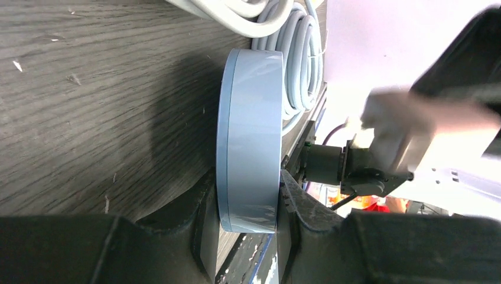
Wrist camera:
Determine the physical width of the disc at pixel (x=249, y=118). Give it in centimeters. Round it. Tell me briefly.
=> Roughly 3 cm.
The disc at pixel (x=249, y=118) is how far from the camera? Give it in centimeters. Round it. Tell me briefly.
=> I'd say 10 cm.
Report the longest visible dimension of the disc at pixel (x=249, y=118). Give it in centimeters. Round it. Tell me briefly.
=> That's around 9 cm.
